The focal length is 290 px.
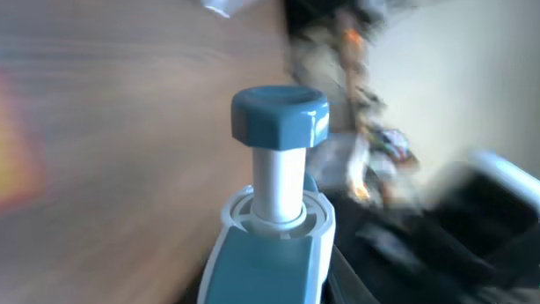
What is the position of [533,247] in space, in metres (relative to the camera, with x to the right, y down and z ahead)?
(0.130, 0.047, 0.143)

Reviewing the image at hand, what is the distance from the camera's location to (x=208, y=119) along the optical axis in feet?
1.594

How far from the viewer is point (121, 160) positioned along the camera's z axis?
326mm

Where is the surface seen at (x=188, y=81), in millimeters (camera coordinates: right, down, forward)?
(-126, -108, 438)

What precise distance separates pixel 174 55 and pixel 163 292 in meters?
0.332

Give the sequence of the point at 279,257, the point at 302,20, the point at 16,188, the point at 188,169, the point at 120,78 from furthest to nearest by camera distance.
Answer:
the point at 302,20, the point at 188,169, the point at 120,78, the point at 16,188, the point at 279,257

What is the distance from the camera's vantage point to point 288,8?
2.953 feet

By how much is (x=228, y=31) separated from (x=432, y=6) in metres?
2.468

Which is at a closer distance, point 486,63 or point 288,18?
point 288,18

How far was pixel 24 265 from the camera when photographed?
0.772ft

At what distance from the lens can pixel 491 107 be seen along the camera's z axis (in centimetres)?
251.9

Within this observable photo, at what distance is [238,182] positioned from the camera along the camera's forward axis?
58.2cm

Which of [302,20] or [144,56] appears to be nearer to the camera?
[144,56]

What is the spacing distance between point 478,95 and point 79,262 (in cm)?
306.2

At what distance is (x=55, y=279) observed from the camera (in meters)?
0.258

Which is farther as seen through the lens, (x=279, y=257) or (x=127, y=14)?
(x=127, y=14)

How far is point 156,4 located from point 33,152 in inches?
9.59

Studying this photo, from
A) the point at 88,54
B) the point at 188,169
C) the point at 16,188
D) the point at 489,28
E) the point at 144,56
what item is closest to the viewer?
the point at 16,188

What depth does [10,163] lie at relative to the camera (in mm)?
226

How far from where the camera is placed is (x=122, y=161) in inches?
12.87

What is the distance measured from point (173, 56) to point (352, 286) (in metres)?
0.378

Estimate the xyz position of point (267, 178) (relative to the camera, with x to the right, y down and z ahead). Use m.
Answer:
(-0.001, 0.007, 0.073)
